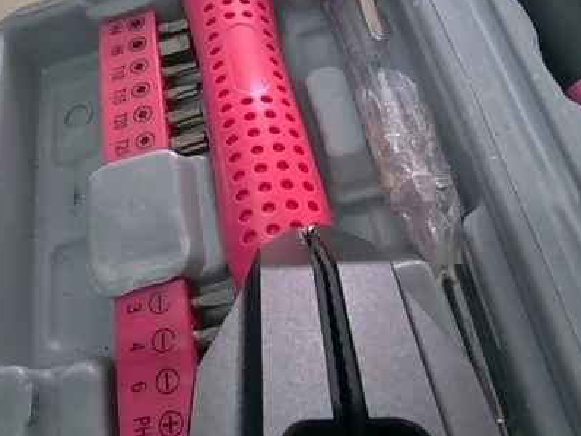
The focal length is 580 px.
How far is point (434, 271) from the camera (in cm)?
10.8
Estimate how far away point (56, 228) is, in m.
0.14
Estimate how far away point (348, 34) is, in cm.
14.2
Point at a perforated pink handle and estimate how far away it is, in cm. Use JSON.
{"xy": [270, 190], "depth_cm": 11.7}
